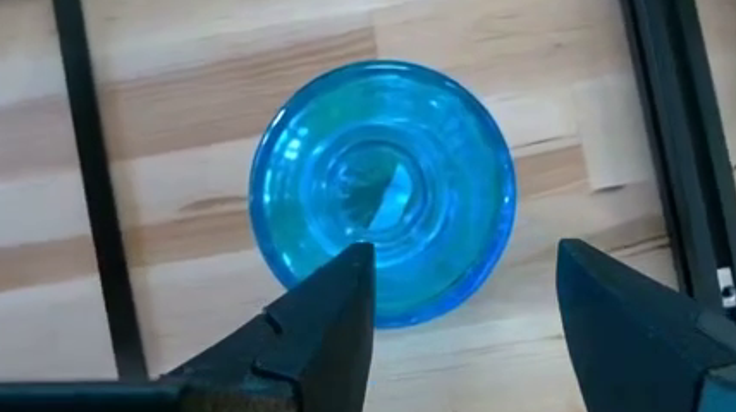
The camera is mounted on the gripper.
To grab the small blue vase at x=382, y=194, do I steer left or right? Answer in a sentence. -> Measured against the claw, the small blue vase at x=382, y=194 lies left.
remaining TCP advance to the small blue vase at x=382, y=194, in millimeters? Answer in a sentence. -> Counting only the direction the gripper points, the small blue vase at x=382, y=194 is ahead of the jaw tips by 34 mm.
